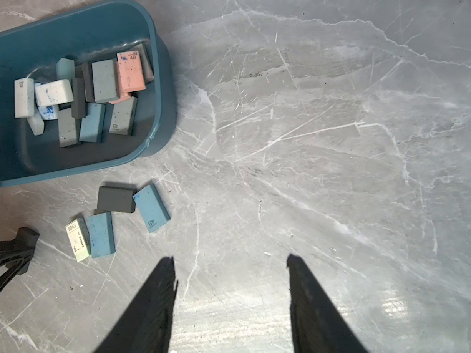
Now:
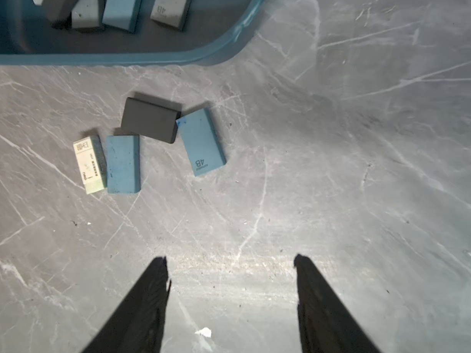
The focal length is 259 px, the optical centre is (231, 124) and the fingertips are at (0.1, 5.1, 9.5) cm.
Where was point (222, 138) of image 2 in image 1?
[165, 202]
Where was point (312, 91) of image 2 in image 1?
[217, 159]
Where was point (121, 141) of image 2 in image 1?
[98, 218]
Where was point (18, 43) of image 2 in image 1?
[25, 164]
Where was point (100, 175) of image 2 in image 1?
[85, 246]
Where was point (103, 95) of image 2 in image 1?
[84, 188]
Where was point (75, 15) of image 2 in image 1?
[61, 139]
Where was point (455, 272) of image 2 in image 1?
[328, 265]
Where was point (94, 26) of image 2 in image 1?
[74, 143]
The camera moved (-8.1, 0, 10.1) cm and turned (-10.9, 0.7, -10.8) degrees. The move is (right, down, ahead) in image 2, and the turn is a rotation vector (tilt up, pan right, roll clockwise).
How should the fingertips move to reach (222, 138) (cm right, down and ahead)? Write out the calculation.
Same point in image 1: (165, 202)
Lens distortion: small
Corrected for the turn = (165, 202) rotated by (10.9, -0.7, 10.8) degrees = (155, 138)
Shift in x = 155 - 222 = -67 px
Pixels from centre = 155 - 231 = -76 px
Depth = (focal length × move right - pixels from centre × move ahead) / shift = (259 × (-8.1) - (-76) × 10.1) / (-67) = (-2097.9 - (-767.6)) / (-67) = -1330.3 / (-67) = 19.9 cm
Right of the camera = (x - centre x) × depth / focal length = (222 - 231) × 19.9 / 259 = -0.7 cm
Down from the camera = (y - centre y) × depth / focal length = (138 - 124) × 19.9 / 259 = 1.1 cm
From the fingertips = (right, down, depth) - fingertips = (-0.7, 1.1, 19.9) - (0.1, 5.1, 9.5) = (-0.8, -4.0, 10.4) cm
Is that point where the fingertips would close? no
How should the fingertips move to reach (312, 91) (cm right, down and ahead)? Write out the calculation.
Same point in image 1: (217, 159)
Lens distortion: small
Corrected for the turn = (217, 159) rotated by (10.9, -0.7, 10.8) degrees = (212, 106)
Shift in x = 212 - 312 = -100 px
Pixels from centre = 212 - 231 = -19 px
Depth = (focal length × move right - pixels from centre × move ahead) / shift = (259 × (-8.1) - (-19) × 10.1) / (-100) = (-2097.9 - (-191.9)) / (-100) = -1906 / (-100) = 19.1 cm
Right of the camera ≈ 5.9 cm
Down from the camera ≈ -2.3 cm
From the fingertips = (right, down, depth) - fingertips = (5.9, -2.3, 19.1) - (0.1, 5.1, 9.5) = (5.8, -7.4, 9.6) cm
Is that point where the fingertips would close? no
